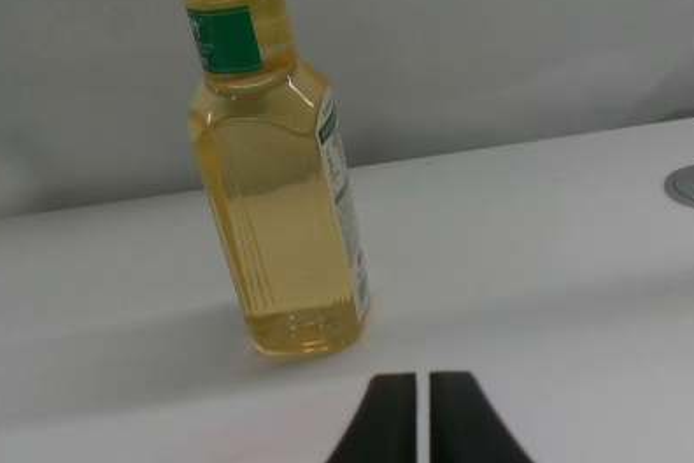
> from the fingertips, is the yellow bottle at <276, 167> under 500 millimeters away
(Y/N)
Y
